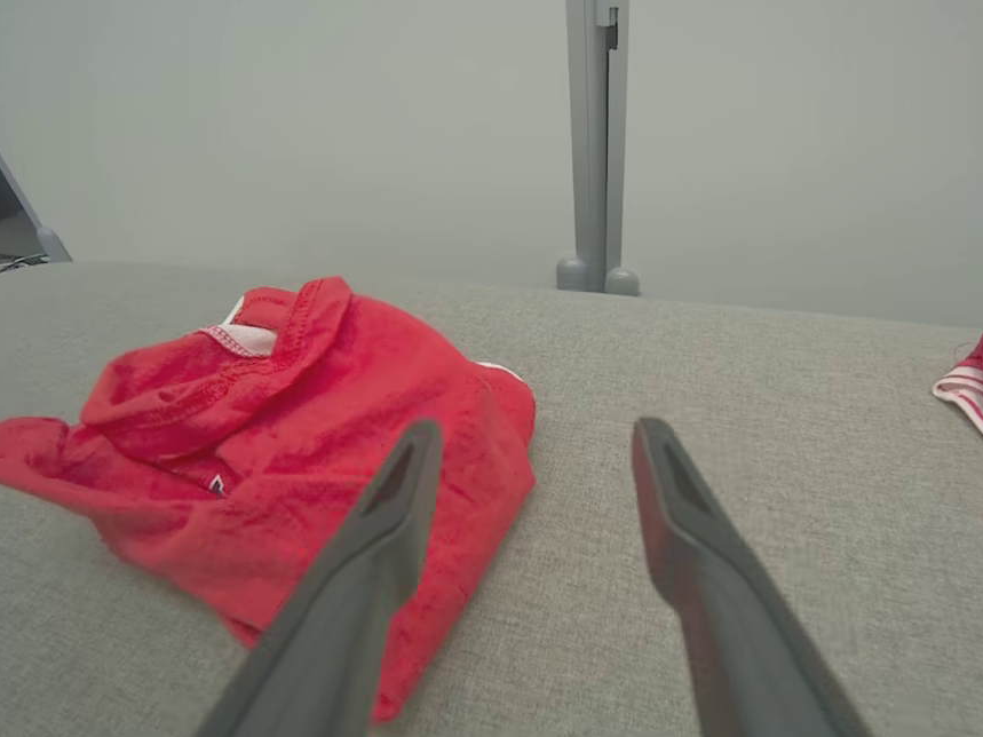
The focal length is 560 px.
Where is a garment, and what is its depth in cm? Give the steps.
Pixel: (214, 461)
Opposite edges: (168, 579), (345, 284)
Apparent size = √((345 - 168)² + (579 - 284)²) = 344 px
Real size ≈ 12.2 cm
Depth = focal length × real size / apparent size = 560 × 12.2 / 344 = 19.9 cm
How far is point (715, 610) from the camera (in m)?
0.073
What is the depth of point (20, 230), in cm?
163.3
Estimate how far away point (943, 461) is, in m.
0.241
